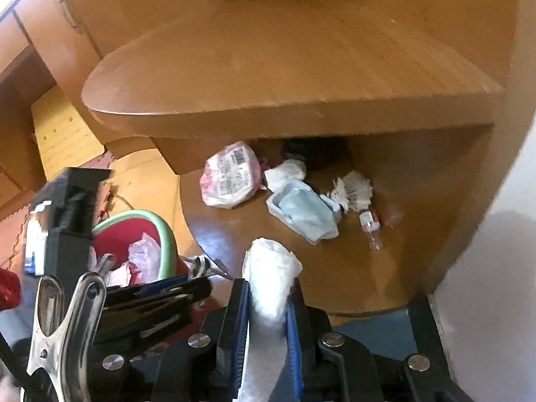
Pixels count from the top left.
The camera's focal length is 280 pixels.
Can you estimate how far the pink-white packet at 229,174 is from the low wooden shelf at 359,273?
0.316 metres
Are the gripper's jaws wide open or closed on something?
Closed on something white
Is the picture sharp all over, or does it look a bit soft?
It looks a bit soft, with fine details slightly smeared.
Tell me if the pink-white packet at 229,174 is wider than 0.31 metres. (yes/no)
no
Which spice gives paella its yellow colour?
Saffron
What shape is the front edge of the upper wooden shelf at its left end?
It is rounded, curving back smoothly.
